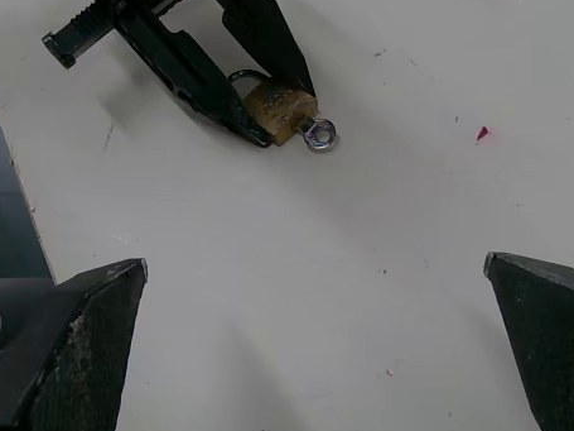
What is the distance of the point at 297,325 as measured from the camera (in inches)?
6.17

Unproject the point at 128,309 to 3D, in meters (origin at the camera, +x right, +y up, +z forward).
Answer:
(-0.029, -0.017, 0.089)

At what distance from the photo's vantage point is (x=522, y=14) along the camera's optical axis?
0.704 feet

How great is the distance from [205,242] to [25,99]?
0.390 ft

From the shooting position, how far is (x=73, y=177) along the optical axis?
0.197m

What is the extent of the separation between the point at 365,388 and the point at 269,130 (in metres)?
0.103

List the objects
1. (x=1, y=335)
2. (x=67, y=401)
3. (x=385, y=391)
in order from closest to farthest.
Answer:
(x=67, y=401) < (x=385, y=391) < (x=1, y=335)

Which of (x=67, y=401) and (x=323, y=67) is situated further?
(x=323, y=67)

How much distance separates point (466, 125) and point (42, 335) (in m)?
0.167

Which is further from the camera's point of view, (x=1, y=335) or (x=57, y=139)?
(x=1, y=335)

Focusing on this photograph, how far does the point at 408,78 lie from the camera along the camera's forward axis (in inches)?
8.08

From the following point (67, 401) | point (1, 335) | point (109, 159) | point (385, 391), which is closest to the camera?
point (67, 401)

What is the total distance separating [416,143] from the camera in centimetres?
18.9

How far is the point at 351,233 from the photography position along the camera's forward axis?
173 mm

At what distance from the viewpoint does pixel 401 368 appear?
0.470ft

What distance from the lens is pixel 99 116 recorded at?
0.212 metres

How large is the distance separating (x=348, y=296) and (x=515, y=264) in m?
0.072

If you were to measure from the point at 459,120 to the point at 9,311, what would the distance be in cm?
30.2

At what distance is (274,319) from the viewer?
0.521 ft

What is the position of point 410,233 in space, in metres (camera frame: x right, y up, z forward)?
(0.041, -0.006, 0.169)

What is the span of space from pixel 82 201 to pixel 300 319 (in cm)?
9.9

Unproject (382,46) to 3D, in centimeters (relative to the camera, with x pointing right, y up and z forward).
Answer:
(4.1, 7.2, 21.6)
